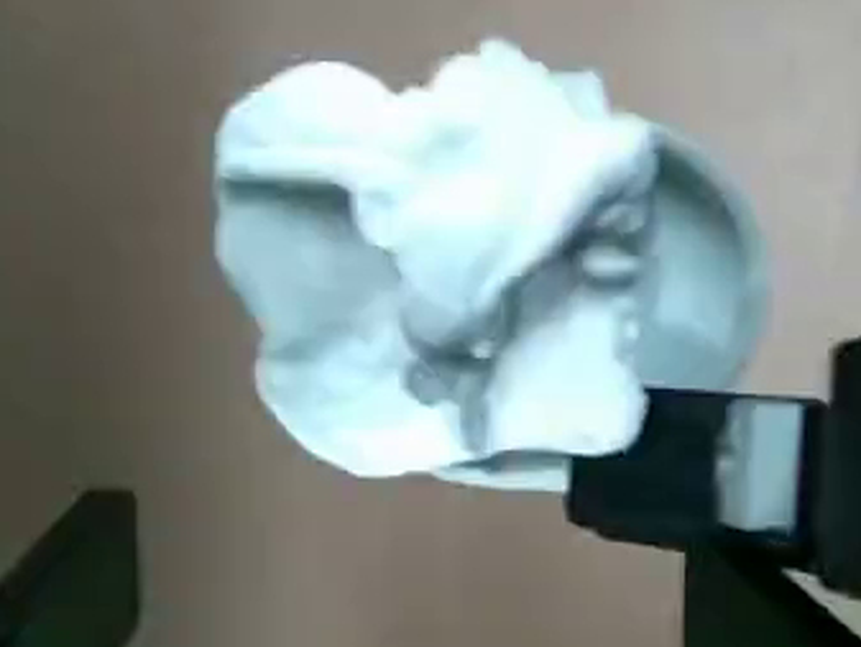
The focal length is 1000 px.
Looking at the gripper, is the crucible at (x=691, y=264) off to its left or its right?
Confirmed: right.
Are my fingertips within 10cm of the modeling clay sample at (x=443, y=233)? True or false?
true
